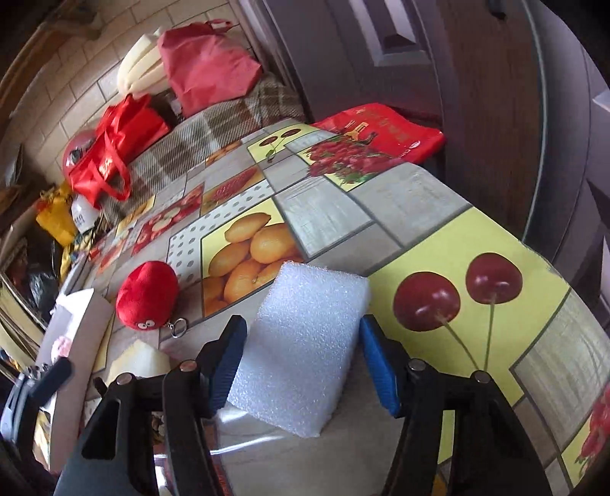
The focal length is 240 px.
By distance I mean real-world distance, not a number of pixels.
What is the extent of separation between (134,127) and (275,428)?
0.769 metres

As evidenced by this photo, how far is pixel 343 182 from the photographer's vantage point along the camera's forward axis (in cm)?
22.3

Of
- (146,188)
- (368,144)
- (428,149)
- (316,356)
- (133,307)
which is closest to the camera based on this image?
(316,356)

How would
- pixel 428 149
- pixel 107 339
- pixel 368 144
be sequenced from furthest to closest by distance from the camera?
pixel 368 144, pixel 428 149, pixel 107 339

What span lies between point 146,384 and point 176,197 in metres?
0.430

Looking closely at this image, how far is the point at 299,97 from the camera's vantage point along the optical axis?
593 millimetres

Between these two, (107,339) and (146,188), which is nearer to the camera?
(107,339)

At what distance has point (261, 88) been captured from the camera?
51.6cm

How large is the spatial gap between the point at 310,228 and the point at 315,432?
0.149 m

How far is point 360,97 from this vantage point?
1.995ft

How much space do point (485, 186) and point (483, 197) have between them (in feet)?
0.093

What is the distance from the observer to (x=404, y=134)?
0.460 metres

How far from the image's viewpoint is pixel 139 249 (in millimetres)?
324

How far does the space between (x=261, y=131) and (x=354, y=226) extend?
43.3cm

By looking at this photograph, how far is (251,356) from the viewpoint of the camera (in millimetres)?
104

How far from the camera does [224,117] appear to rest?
0.545 metres

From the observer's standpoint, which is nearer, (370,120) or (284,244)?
(284,244)

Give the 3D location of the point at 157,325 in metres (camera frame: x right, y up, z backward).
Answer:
(-0.127, -0.066, -0.167)

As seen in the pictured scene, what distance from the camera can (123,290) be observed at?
0.548 feet

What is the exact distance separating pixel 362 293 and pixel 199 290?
152 mm

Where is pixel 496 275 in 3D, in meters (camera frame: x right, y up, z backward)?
(0.113, -0.015, -0.104)

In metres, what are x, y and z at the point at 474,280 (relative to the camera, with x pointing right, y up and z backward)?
(0.099, -0.017, -0.110)

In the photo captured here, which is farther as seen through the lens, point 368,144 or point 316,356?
point 368,144
